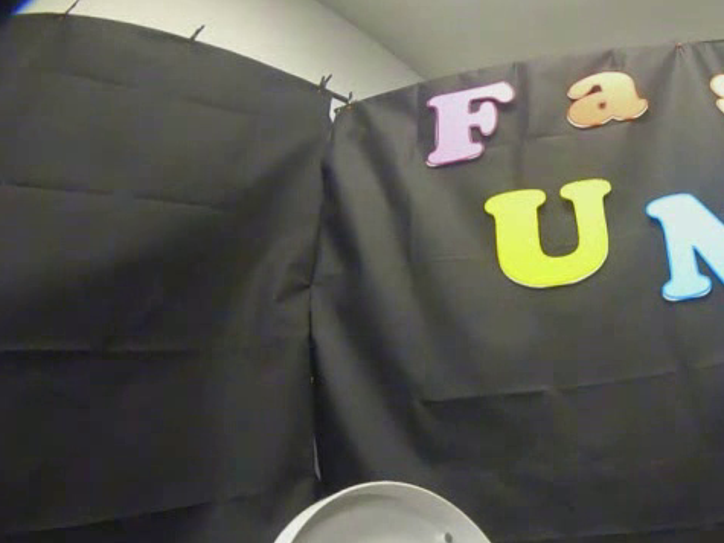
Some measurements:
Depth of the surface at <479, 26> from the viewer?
Approx. 111.8in.
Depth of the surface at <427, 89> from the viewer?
Approx. 69.6in.
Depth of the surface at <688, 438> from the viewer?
Approx. 32.5in.
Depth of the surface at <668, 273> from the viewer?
Approx. 40.2in.
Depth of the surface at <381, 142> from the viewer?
Approx. 64.2in.
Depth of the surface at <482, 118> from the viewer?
Approx. 61.6in.
